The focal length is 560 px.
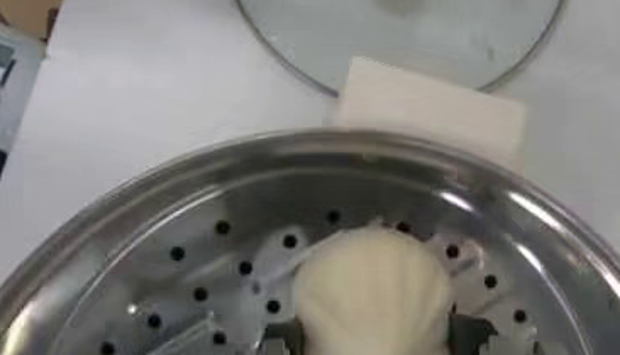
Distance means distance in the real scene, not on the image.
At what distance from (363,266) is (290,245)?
0.187 feet

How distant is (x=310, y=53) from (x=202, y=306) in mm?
236

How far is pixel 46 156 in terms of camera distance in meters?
0.437

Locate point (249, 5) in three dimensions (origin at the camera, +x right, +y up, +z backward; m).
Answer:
(-0.046, 0.133, -0.445)

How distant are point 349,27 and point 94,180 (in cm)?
22.7

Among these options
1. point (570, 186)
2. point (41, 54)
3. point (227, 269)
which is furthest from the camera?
point (41, 54)

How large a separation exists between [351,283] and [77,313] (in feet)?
0.402

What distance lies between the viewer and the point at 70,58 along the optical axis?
0.448m

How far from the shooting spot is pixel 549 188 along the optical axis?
0.426m

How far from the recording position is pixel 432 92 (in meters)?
0.238

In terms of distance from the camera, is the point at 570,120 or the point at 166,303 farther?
the point at 570,120

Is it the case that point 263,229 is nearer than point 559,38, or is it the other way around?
point 263,229

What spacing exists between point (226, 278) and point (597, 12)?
14.55 inches

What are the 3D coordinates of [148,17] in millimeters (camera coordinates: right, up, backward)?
(-125, 124, -451)

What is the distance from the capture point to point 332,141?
220 mm

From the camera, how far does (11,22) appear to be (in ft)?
3.930

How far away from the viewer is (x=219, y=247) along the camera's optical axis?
274 mm

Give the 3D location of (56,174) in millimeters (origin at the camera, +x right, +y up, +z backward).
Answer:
(-190, 1, -435)

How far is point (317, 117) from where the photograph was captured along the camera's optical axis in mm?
433

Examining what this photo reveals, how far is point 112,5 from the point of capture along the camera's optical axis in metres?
0.453

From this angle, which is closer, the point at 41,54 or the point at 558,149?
the point at 558,149

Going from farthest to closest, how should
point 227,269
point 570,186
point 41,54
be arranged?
point 41,54 → point 570,186 → point 227,269

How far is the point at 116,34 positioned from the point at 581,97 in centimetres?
37.1
